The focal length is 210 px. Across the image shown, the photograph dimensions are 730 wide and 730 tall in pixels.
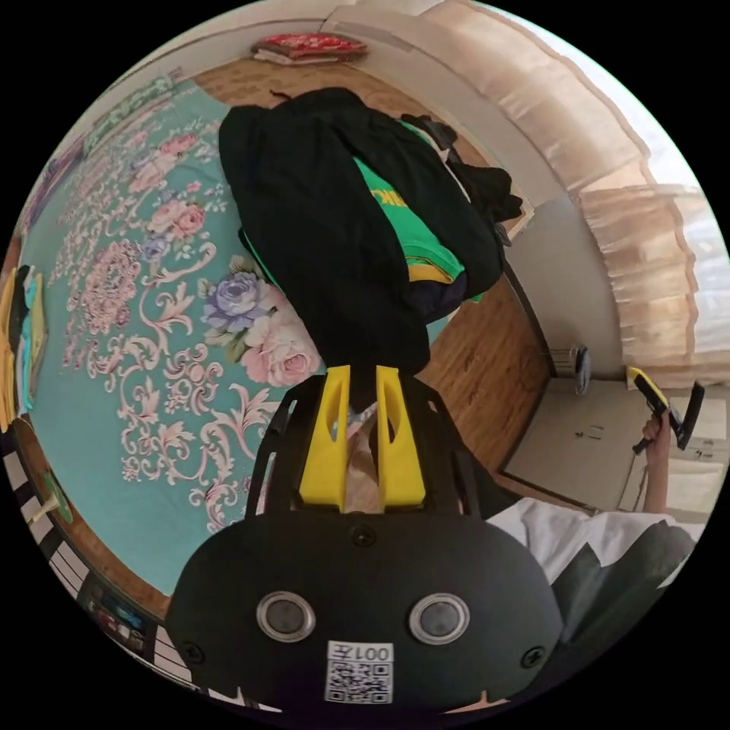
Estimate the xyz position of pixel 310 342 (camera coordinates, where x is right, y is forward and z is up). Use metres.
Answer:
(-0.096, 0.343, 0.047)

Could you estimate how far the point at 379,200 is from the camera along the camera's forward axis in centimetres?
33.5

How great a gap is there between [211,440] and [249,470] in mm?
81

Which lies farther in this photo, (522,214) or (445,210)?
(522,214)

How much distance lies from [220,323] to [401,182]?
461 millimetres

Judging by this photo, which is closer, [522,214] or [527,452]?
[522,214]

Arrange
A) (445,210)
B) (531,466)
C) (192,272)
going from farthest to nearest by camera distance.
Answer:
(531,466) > (445,210) > (192,272)

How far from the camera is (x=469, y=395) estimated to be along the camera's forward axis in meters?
1.171

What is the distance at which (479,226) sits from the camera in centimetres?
42.7

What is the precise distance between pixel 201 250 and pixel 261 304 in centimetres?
16.4

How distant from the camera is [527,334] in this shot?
4.677 ft

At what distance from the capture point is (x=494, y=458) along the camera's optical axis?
1310 millimetres

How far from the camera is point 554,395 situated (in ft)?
4.604

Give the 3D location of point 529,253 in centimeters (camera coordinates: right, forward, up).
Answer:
(108.2, 106.3, 78.6)

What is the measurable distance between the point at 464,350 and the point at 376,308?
0.956 m

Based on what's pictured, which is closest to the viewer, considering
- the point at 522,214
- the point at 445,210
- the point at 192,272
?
the point at 192,272

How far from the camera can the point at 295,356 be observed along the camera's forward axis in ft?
1.099

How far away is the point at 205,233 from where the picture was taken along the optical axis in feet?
0.898

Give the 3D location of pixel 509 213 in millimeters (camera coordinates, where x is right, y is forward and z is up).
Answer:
(503, 540, 562)

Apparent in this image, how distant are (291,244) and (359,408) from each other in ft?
0.941

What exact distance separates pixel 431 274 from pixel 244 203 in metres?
0.368

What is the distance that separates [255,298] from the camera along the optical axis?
0.314 meters
